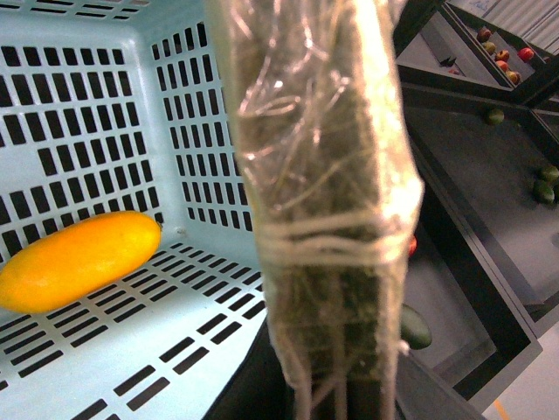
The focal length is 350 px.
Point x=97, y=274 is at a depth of 0.262 meters.
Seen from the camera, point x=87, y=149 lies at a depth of 0.287 meters.
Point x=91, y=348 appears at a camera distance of 0.227 meters.
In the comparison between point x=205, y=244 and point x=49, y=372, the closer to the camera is point x=49, y=372.
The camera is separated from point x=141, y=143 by 0.319 meters.
